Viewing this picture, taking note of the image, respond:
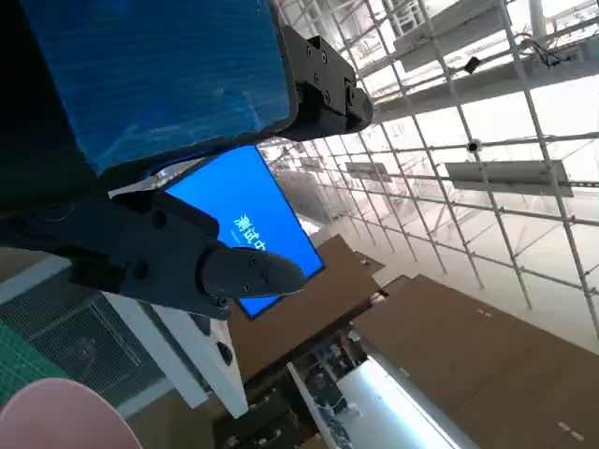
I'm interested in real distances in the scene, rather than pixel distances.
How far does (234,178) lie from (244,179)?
28mm

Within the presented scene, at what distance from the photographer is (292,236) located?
3.444ft

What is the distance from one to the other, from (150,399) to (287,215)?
0.67m

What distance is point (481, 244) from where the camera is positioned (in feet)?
12.19

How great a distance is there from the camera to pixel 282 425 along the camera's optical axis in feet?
8.60

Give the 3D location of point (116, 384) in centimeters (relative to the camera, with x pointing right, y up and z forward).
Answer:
(-51.7, -45.0, 103.5)

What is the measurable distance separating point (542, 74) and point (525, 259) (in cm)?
174.5

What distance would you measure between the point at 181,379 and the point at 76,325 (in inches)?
13.23

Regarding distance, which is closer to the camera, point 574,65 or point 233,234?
point 233,234

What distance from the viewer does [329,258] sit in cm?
328.4

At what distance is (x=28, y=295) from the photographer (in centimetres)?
94.3

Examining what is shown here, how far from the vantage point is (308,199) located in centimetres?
561.3

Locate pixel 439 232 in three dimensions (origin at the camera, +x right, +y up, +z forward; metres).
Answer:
(1.630, -0.064, 4.231)

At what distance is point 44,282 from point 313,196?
4.80m

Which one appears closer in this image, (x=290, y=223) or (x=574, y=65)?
(x=290, y=223)

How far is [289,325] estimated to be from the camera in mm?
2892

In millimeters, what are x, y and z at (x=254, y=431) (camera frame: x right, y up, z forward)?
(-318, -1479, 2631)

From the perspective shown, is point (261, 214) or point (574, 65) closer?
point (261, 214)

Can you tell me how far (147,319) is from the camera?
0.88m

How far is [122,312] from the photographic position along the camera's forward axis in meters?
0.86

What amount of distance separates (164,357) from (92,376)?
280 mm
